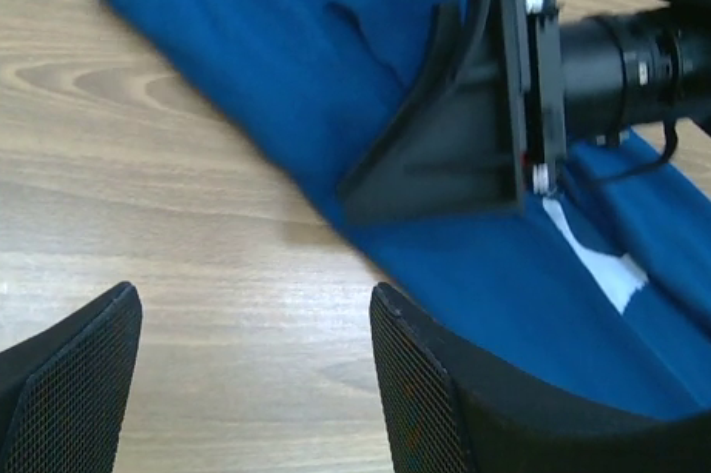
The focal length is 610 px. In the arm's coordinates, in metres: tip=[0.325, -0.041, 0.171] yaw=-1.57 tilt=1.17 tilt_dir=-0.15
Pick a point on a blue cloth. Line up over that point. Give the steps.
Blue cloth: pixel (620, 290)
Going straight down, the gripper lands at: (159, 339)
Gap right in the picture ≈ 0.294 m
Gap up in the picture ≈ 0.037 m
Picture right, in the arm's axes = (cos(yaw), sin(yaw)) = (cos(-1.57), sin(-1.57)) = (0.001, -1.000)
Picture up, in the arm's axes = (-sin(yaw), cos(yaw)) = (1.000, 0.001)
Move = gap right × picture right + gap up × picture up = 0.294 × (0.001, -1.000) + 0.037 × (1.000, 0.001) = (0.037, -0.294) m
Goal = tip + move = (0.325, -0.041) + (0.037, -0.294) = (0.362, -0.335) m
Distance to move = √(0.037² + (-0.294)²) = 0.296 m
Lined up before moving (within 0.02 m)? 0.296 ≥ 0.02, so no
